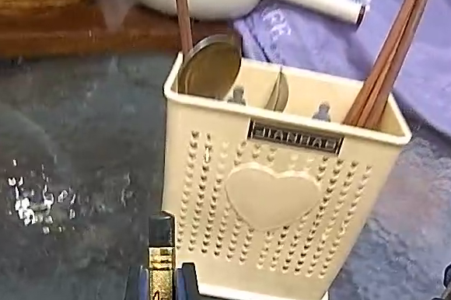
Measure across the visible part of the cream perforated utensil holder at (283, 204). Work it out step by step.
Physical span ≈ 13.0 cm
Edge pixels: (165, 167), (375, 201)
Span in pixels = √((375 - 165)² + (201 - 167)²) = 213 px
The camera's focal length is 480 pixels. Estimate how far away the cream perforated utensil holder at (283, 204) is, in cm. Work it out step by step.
Depth = focal length · physical span / span in pixels = 480 · 13.0 / 213 = 29.3 cm
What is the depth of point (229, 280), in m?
0.33
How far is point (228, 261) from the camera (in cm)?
32.0
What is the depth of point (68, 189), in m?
0.43
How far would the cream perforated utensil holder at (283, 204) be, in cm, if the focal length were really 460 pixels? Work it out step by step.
Depth = focal length · physical span / span in pixels = 460 · 13.0 / 213 = 28.1 cm
